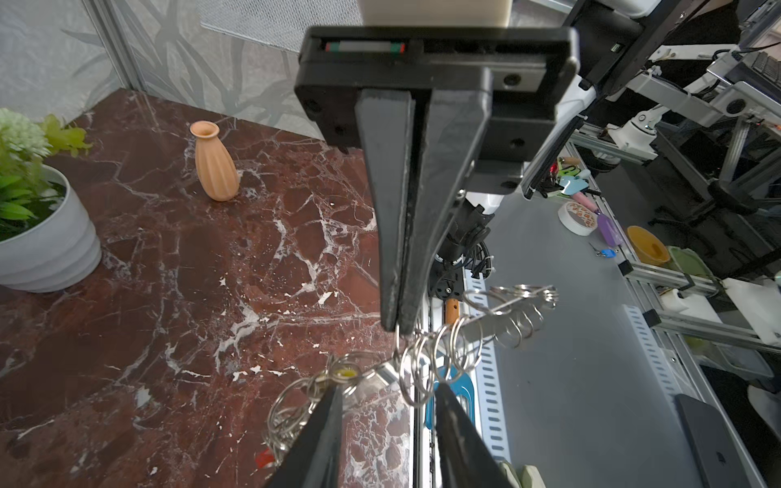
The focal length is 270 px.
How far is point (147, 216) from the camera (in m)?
0.464
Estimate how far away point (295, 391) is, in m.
0.369
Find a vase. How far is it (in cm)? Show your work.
Location: (215, 168)
Opposite edges: (196, 166), (229, 154)
Size in the image = sqrt((229 - 196)^2 + (166 - 154)^2) = 35 px
True size ≈ 5.5 cm
Distance from the camera = focal length * true size / size in the image = 270 * 5.5 / 35 = 42.4 cm
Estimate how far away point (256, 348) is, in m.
0.387
